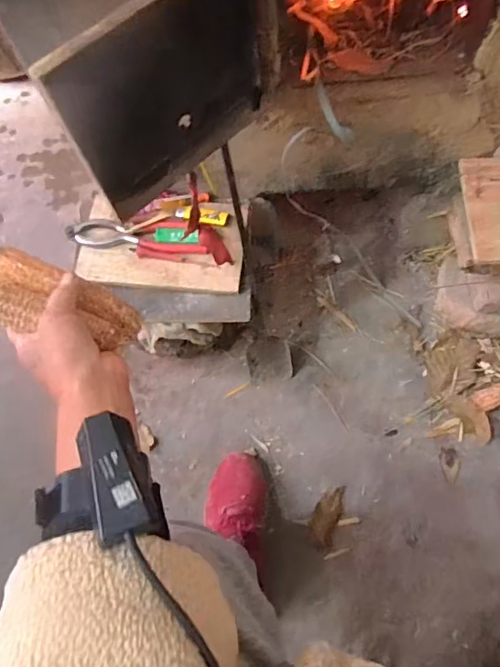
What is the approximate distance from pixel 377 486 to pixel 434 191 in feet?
1.457

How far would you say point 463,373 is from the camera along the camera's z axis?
2.705ft

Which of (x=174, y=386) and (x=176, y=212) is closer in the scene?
(x=176, y=212)

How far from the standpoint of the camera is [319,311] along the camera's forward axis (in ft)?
2.934

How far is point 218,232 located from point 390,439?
0.412 m

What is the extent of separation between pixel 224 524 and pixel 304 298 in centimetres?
39.0

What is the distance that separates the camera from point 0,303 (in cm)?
41.0

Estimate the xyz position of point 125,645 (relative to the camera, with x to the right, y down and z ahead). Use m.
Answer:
(-0.060, 0.149, 0.267)

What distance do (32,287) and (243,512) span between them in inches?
17.14

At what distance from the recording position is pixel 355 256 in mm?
898

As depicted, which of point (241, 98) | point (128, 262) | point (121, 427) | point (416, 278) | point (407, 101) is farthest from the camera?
point (416, 278)

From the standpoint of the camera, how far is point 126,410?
0.378m

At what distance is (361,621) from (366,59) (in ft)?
2.341

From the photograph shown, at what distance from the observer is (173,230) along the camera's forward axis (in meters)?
0.733

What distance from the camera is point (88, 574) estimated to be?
0.284 m

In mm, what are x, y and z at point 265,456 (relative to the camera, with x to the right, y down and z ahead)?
(24, 186, 815)

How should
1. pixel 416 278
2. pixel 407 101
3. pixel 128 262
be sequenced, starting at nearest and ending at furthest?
pixel 407 101, pixel 128 262, pixel 416 278

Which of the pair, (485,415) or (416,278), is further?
(416,278)

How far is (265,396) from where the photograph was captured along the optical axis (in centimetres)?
84.5

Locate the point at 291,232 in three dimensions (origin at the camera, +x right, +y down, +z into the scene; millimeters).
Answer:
(76, -186, 933)

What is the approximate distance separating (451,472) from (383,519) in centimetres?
12.2

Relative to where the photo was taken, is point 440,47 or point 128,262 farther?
point 128,262

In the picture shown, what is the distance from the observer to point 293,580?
762 mm
